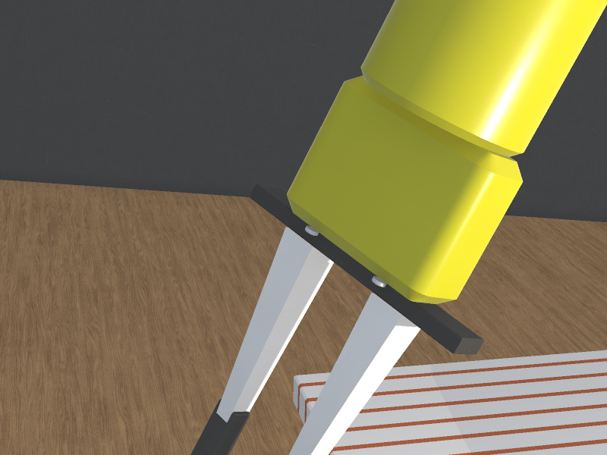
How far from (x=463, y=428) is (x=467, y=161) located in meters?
0.647

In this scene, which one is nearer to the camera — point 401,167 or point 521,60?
point 521,60

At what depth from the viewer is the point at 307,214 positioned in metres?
0.384

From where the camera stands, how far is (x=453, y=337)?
34.9 centimetres

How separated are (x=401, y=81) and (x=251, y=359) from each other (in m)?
0.120

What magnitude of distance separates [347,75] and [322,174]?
12.263 ft

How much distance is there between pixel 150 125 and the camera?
13.942ft

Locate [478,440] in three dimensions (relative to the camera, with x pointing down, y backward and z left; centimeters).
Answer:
(18.0, -93.7, -14.8)

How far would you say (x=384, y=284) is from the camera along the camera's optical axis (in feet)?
1.192

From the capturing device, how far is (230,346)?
3.040 metres

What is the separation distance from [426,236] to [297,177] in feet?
0.191

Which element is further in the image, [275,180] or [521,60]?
[275,180]

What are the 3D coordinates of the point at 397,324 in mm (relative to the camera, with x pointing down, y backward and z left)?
(32, -362, -31)

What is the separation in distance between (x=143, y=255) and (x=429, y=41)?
338.8cm

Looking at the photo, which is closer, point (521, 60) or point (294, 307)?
point (521, 60)

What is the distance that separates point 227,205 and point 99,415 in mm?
1622

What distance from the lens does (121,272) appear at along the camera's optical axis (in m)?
3.527

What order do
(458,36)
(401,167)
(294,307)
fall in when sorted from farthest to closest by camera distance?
(294,307)
(401,167)
(458,36)

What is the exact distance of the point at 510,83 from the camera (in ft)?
1.110

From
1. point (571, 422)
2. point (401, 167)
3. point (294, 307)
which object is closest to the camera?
point (401, 167)

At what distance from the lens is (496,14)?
13.06 inches

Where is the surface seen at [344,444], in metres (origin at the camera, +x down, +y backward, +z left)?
(0.181, -0.925, -0.034)

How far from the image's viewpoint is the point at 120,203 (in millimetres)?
4174
